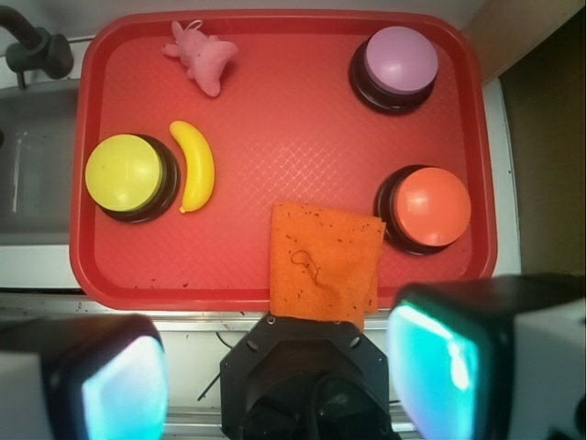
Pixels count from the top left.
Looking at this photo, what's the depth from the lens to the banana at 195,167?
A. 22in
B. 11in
B. 11in
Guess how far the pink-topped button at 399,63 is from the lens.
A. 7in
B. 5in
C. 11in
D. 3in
C. 11in
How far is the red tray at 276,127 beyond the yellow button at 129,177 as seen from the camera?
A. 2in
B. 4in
A. 2in
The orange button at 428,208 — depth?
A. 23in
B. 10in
B. 10in
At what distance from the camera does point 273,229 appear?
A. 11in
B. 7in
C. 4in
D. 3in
A. 11in
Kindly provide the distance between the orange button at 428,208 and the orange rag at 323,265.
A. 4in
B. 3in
A. 4in
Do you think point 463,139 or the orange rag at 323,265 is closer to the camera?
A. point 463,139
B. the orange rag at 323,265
B. the orange rag at 323,265
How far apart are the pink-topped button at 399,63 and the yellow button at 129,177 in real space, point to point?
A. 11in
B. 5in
A. 11in
